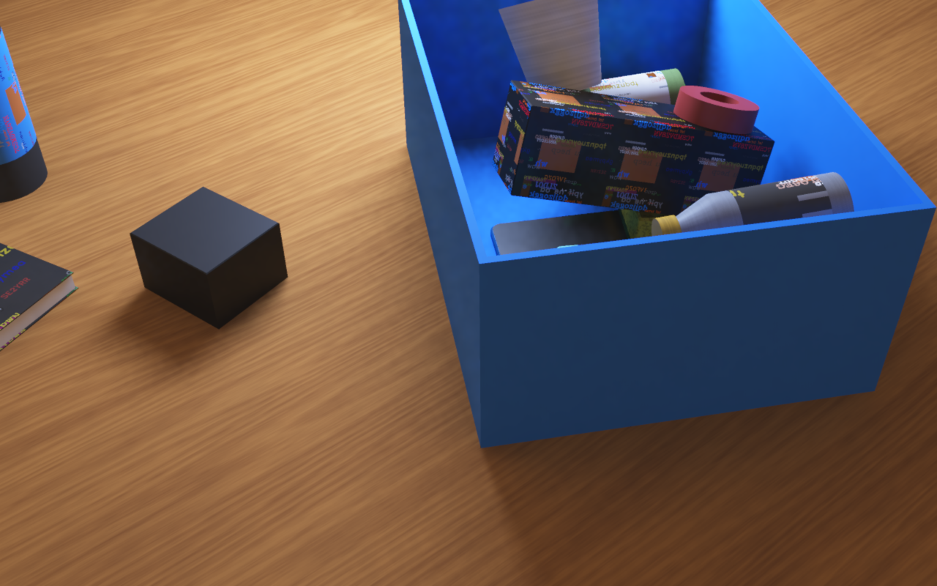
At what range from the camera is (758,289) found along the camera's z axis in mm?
712

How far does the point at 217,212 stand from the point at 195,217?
1.9cm

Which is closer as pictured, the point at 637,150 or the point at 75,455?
the point at 75,455

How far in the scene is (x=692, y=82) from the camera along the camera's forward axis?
42.07 inches

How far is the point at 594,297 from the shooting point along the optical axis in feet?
2.264

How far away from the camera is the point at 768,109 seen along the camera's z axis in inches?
35.89

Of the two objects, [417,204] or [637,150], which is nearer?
[637,150]

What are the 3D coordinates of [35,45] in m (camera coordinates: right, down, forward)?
(-0.497, -0.284, 1.232)

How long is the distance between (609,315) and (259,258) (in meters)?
0.314

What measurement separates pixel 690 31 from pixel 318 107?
1.266ft

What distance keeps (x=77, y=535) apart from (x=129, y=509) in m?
0.036

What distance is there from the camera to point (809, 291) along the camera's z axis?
72.1 centimetres

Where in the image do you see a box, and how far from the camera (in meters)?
(618, 151), 0.826 meters

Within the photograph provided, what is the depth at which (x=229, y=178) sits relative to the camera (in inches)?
40.35

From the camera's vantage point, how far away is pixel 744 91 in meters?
0.957

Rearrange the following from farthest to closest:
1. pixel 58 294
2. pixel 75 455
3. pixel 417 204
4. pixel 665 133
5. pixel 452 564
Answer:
pixel 417 204 > pixel 58 294 > pixel 665 133 > pixel 75 455 > pixel 452 564

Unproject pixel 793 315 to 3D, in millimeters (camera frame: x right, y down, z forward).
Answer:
(223, 15, 734)

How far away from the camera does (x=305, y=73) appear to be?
1.175m
